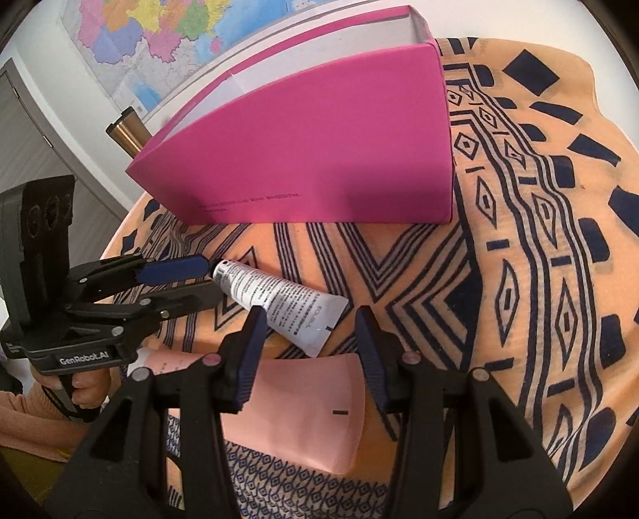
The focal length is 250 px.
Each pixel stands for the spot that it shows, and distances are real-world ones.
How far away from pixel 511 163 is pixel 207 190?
0.240 meters

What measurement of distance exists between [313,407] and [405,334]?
0.184 feet

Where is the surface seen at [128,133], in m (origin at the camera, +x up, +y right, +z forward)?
(0.251, -0.388, 0.375)

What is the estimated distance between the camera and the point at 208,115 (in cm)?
11.3

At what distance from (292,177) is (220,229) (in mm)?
121

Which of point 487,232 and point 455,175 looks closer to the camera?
point 487,232

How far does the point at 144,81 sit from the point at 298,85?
628 millimetres

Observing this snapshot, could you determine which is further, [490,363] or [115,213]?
[115,213]

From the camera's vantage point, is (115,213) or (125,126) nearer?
(125,126)

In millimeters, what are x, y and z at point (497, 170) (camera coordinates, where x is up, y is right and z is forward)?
(57, 134, 130)

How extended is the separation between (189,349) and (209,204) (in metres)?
0.125

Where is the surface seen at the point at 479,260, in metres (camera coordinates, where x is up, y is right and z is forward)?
(-0.005, 0.090, 0.109)

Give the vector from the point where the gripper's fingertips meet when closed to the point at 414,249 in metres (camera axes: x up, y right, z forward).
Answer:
(0.037, 0.059, 0.003)

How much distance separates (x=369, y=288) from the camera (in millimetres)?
132

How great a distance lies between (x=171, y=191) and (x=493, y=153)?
0.932 ft

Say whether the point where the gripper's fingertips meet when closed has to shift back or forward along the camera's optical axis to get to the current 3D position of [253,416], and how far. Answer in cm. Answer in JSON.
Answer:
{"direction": "back", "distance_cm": 3.0}

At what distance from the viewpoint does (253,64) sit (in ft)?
0.924

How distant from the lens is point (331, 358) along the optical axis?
0.112m

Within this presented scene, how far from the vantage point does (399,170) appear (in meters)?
0.112

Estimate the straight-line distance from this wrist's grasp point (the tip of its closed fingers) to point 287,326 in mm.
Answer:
14

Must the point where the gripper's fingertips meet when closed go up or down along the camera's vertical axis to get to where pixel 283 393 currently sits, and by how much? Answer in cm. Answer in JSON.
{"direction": "down", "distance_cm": 3.3}

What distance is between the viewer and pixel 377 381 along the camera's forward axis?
76mm

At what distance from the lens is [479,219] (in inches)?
4.72

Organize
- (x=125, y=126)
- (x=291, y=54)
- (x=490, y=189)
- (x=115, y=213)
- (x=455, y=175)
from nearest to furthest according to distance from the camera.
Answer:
(x=490, y=189) < (x=455, y=175) < (x=291, y=54) < (x=125, y=126) < (x=115, y=213)

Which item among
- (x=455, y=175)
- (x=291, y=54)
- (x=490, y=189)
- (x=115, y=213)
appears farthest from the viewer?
(x=115, y=213)

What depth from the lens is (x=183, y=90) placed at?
1.353 feet

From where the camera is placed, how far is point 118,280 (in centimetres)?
14.6
